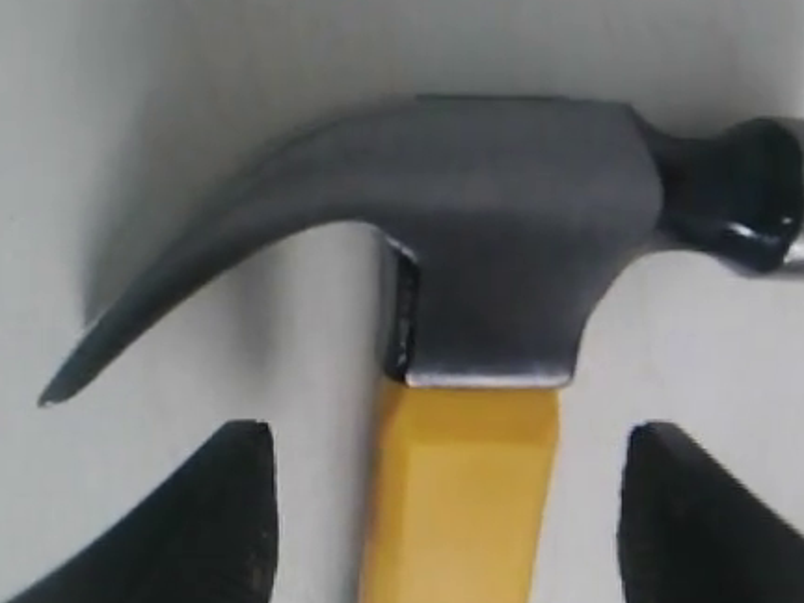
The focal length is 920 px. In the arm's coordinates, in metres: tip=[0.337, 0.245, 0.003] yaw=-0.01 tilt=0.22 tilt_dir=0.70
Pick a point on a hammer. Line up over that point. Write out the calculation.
Hammer: pixel (510, 205)
Going straight down, the gripper lands at: (444, 478)
Offset right in the picture: about 0.007 m
Offset up in the picture: about 0.037 m
Picture right, in the arm's axes = (cos(yaw), sin(yaw)) = (cos(-0.01), sin(-0.01)) = (1.000, -0.010)
Picture up, in the arm's axes = (-sin(yaw), cos(yaw)) = (0.010, 1.000)
Move = offset right * picture right + offset up * picture up = 0.007 * (1.000, -0.010) + 0.037 * (0.010, 1.000) = (0.007, 0.037) m
Goal = tip + move = (0.337, 0.245) + (0.007, 0.037) = (0.344, 0.282) m
Length of the move = sqrt(0.007^2 + 0.037^2) = 0.038 m
Lined up before the move (within 0.02 m)? 0.038 >= 0.02, so no
